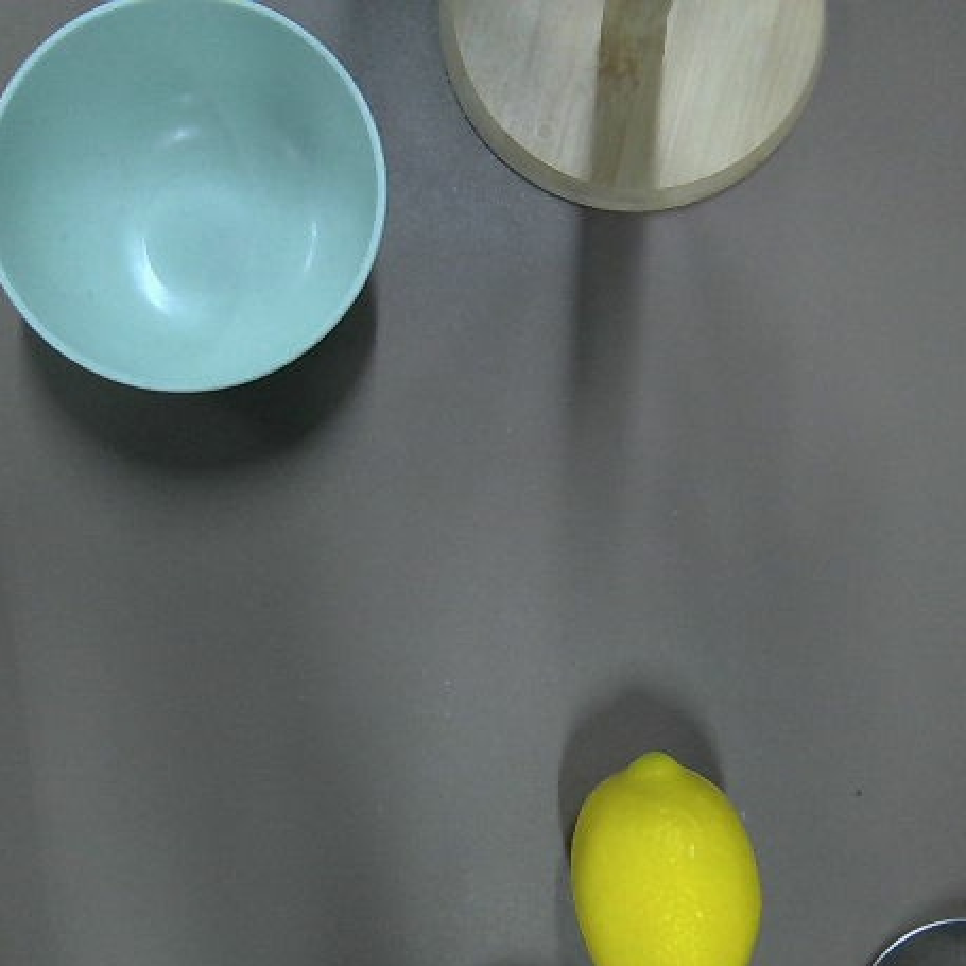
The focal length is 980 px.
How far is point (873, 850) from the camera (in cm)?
38.1
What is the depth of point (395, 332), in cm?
38.2
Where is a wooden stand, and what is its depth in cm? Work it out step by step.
Location: (625, 105)
Opposite edges: (461, 105), (803, 105)
Apparent span = 803 - 461 = 342 px
Actual span: about 13.1 cm
Depth = focal length * actual span / apparent span = 980 * 13.1 / 342 = 37.5 cm
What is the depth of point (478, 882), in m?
0.38
